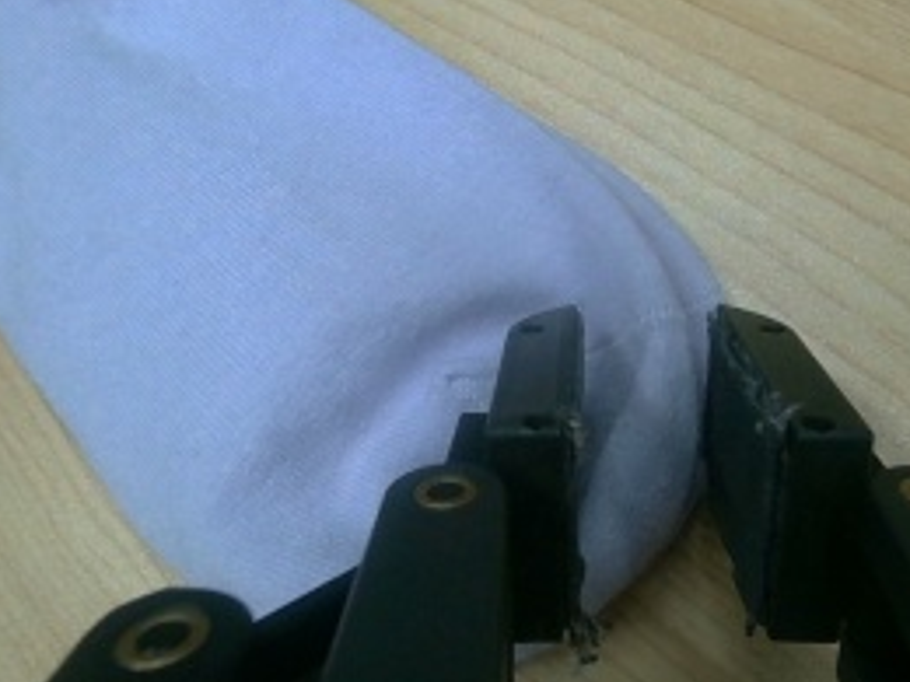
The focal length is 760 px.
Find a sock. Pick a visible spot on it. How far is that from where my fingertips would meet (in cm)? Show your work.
Where the fingertips would meet: at (629, 386), depth ≈ 11.2 cm
Sock: at (257, 218), depth ≈ 10.7 cm
Ahead = object depth - fingertip depth = 10.7 - 11.2 = -0.5 cm
Right of the fingertips ≈ -5.3 cm
Down from the fingertips ≈ -2.4 cm
Total distance = sqrt(ahead^2 + right^2 + down^2) = sqrt((-0.5)^2 + (-5.3)^2 + (-2.4)^2) = 5.8 cm
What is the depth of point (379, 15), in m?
0.152
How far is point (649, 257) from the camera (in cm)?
10.0
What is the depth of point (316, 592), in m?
0.066
